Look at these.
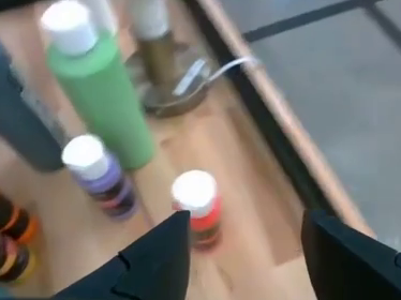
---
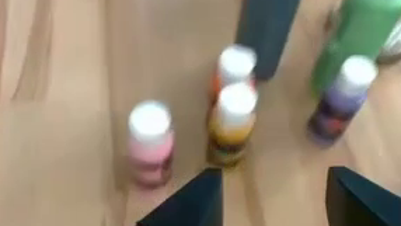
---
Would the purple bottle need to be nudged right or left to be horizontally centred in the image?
left
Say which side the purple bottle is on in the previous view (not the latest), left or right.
left
